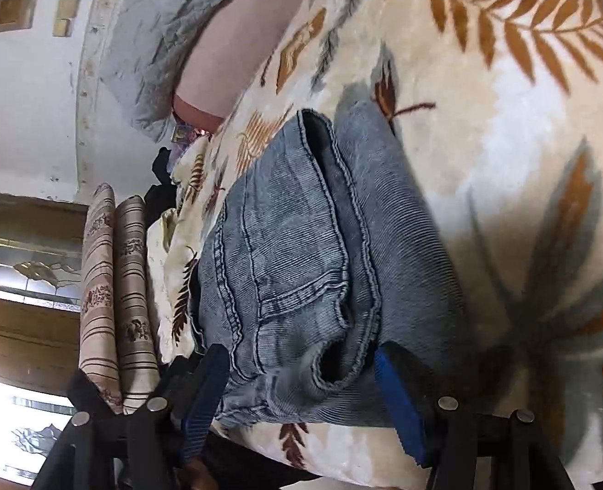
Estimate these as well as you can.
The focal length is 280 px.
the surface at [220, 80] range from camera ... 59.8 cm
the surface at [492, 378] depth value ... 8.6 cm
depth to the surface at [511, 217] ... 9.2 cm
measured distance the surface at [477, 128] to the surface at [249, 278] ... 16.8 cm
camera-to-surface at [246, 305] distance ... 19.1 cm
